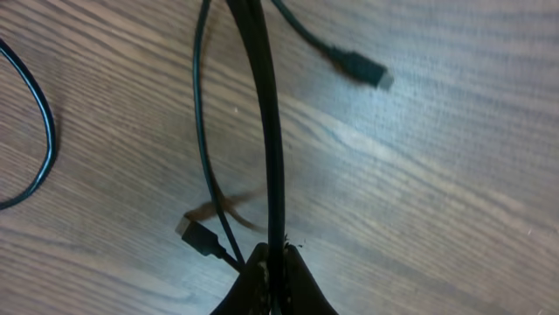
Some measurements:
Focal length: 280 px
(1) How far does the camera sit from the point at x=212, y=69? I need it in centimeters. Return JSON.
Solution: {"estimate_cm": 17.9}
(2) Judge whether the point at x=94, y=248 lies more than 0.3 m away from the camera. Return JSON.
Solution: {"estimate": false}
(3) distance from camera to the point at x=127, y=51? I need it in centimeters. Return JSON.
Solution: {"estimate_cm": 17.9}
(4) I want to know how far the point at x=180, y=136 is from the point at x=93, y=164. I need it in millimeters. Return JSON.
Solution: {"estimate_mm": 65}
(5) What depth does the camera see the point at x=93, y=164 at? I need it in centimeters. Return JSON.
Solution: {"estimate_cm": 19.4}
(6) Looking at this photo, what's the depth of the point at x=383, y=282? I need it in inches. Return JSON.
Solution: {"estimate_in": 8.0}
